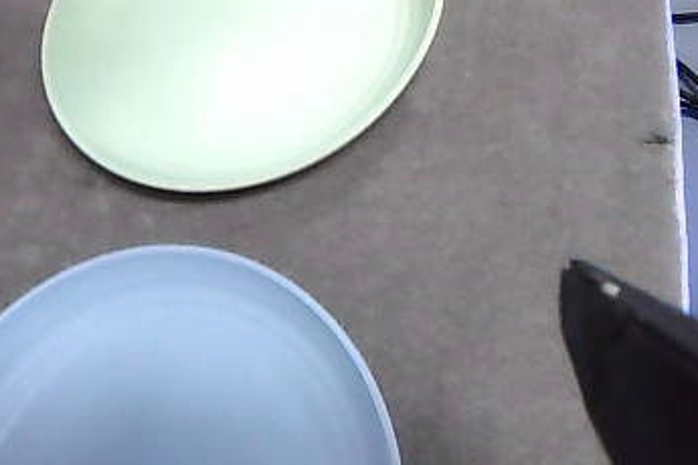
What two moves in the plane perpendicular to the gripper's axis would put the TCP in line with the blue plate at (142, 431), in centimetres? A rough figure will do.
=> left 4 and down 17
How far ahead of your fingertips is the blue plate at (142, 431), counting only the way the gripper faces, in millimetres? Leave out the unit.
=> 179
